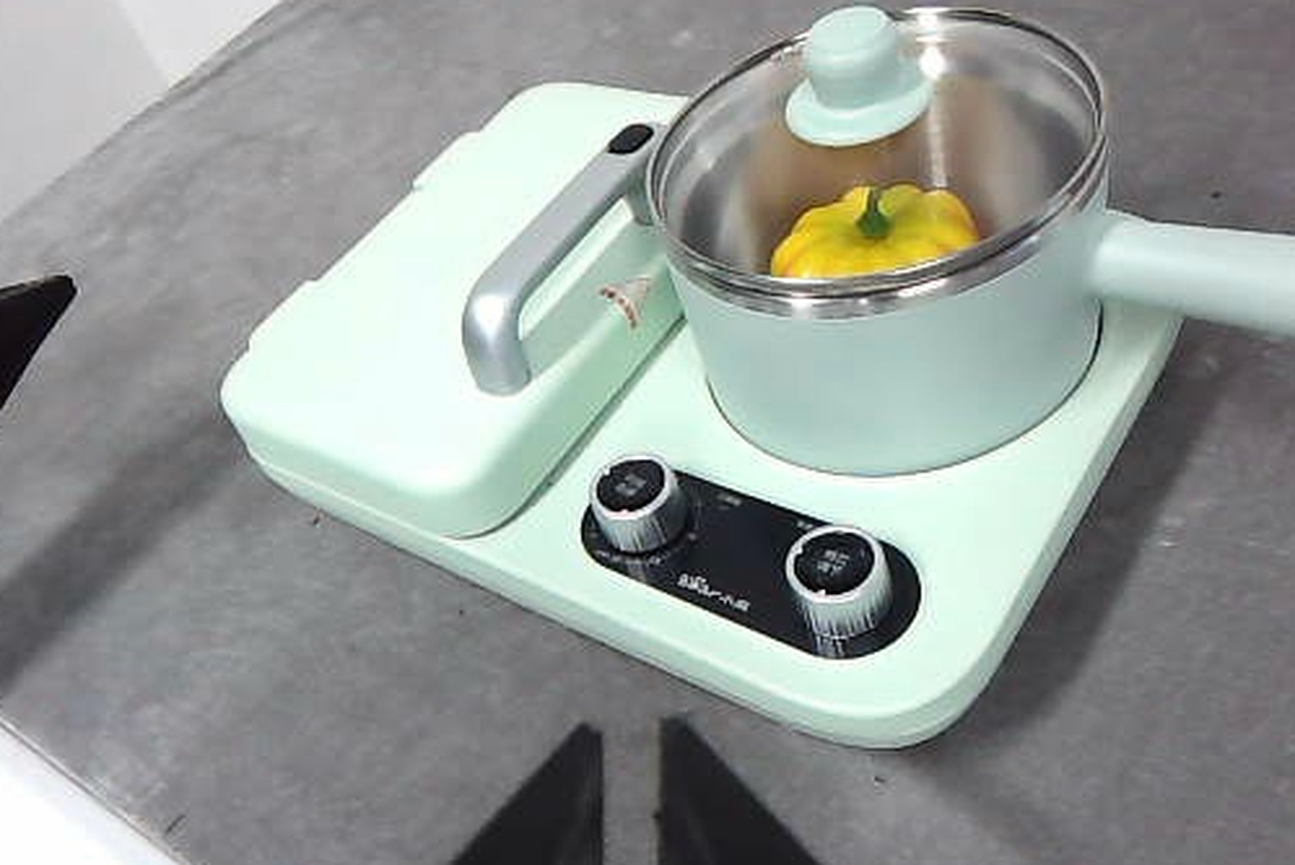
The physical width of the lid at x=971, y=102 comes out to 99 millimeters.
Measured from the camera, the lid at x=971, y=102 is 432 millimeters away.
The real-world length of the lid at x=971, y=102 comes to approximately 156 millimeters.
